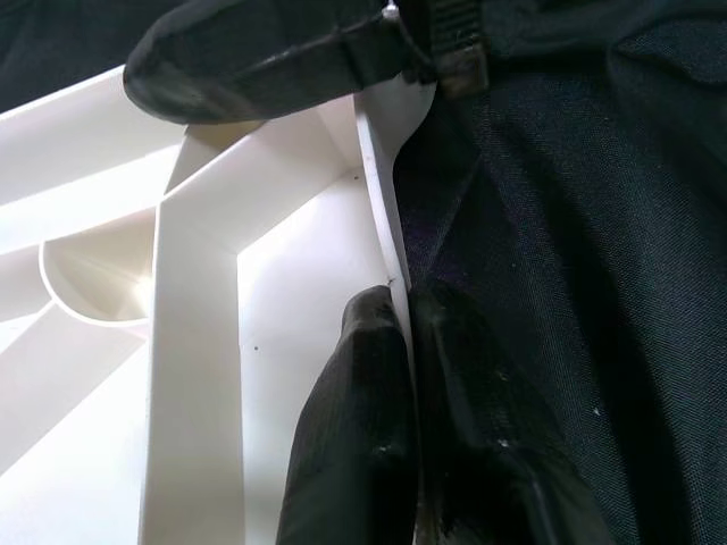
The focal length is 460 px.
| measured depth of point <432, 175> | 4.9in |
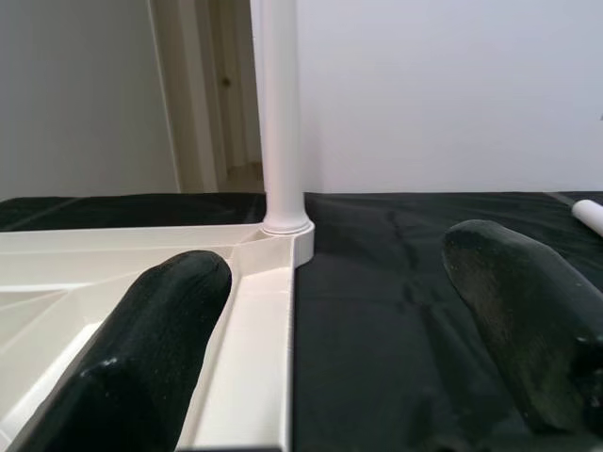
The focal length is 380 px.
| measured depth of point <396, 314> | 12.8in |
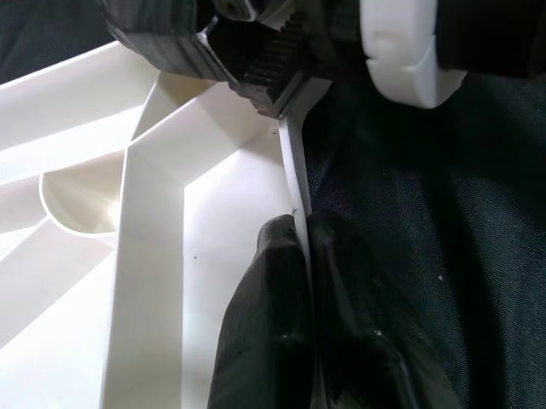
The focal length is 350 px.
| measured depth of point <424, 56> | 2.5in |
